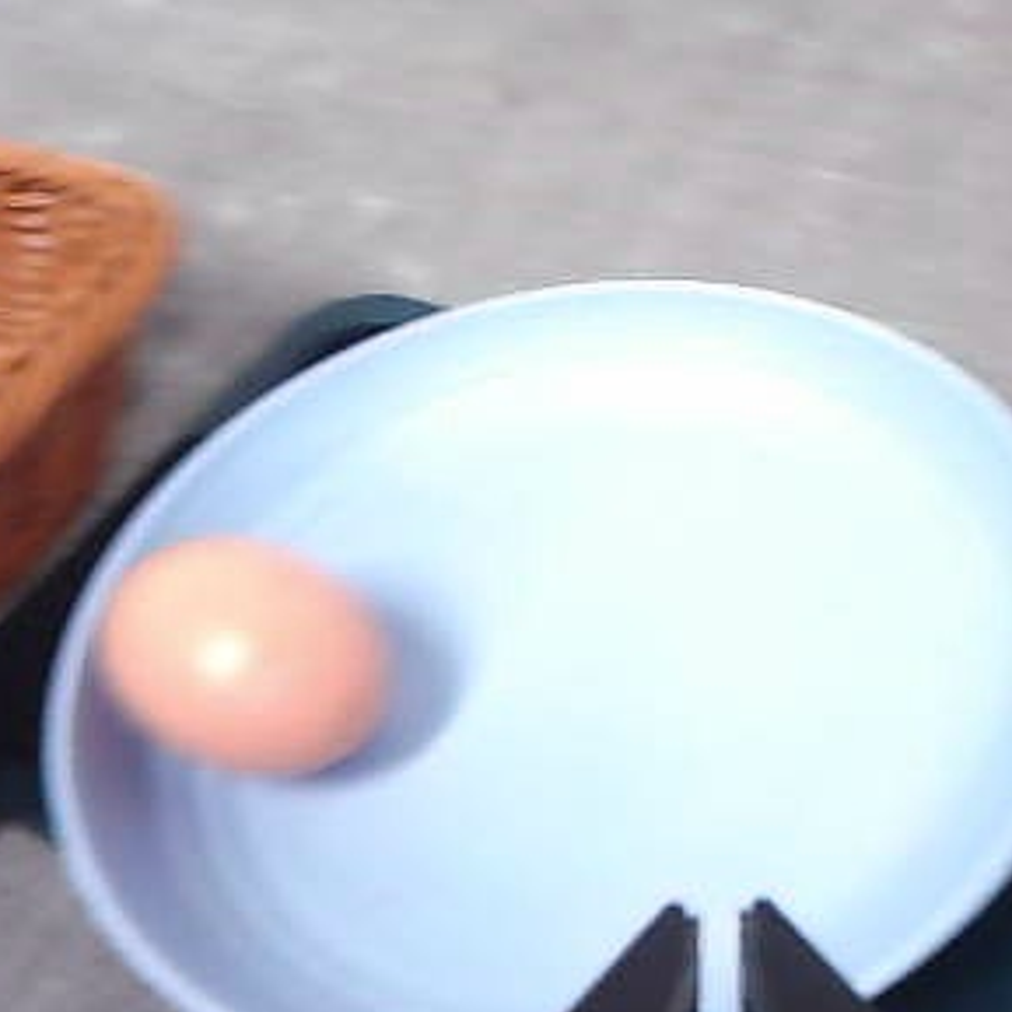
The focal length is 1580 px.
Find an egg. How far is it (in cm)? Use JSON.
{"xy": [243, 653], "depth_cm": 29.1}
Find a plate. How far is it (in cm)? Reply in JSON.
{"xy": [733, 590], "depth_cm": 33.1}
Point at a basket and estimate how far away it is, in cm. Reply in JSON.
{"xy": [57, 327], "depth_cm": 32.8}
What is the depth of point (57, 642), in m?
0.346
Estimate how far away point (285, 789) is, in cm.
31.1
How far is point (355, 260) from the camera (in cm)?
42.9
